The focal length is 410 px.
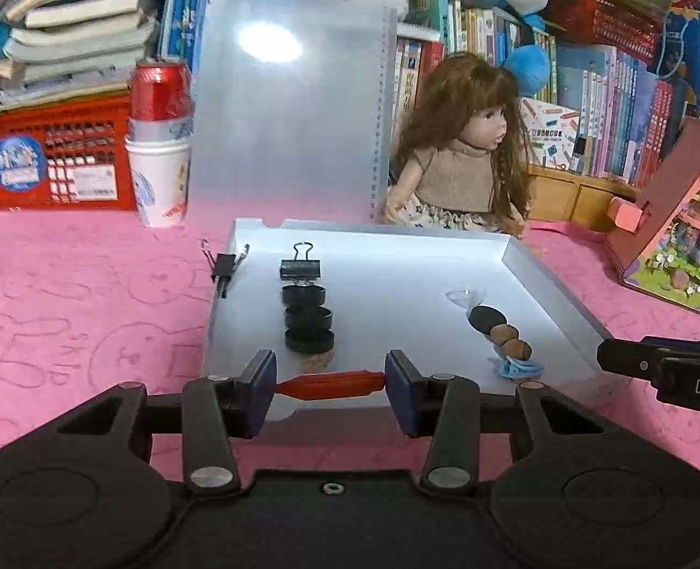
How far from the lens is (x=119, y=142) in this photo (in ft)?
1.29

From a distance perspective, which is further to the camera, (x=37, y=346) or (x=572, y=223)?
(x=572, y=223)

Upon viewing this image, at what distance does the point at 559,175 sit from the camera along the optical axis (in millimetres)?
538

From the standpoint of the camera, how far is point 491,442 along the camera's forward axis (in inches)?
8.62

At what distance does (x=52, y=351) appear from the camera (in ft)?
0.74

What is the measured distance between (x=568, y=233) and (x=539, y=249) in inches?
4.57

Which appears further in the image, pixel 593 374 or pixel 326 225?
pixel 326 225

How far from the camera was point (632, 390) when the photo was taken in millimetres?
275

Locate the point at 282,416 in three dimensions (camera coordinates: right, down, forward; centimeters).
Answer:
(-3.3, 6.6, 19.3)

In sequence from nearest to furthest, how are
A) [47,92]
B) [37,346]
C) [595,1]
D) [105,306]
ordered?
[37,346]
[105,306]
[47,92]
[595,1]

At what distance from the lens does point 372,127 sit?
0.43m

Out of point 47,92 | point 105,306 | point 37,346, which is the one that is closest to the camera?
point 37,346

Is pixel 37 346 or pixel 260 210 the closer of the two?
pixel 37 346

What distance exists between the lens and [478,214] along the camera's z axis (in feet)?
1.54

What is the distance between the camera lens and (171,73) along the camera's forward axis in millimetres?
323

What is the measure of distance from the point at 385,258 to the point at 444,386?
0.982 ft

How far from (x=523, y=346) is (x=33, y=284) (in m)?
0.41

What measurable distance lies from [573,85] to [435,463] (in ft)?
2.13

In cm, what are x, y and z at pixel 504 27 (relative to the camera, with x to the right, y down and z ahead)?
(23.4, -37.4, 48.0)

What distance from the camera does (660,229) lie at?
0.39 meters

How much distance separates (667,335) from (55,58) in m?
0.76

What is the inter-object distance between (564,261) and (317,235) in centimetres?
32.5

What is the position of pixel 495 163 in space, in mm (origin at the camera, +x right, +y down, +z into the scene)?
(173, -140, 441)
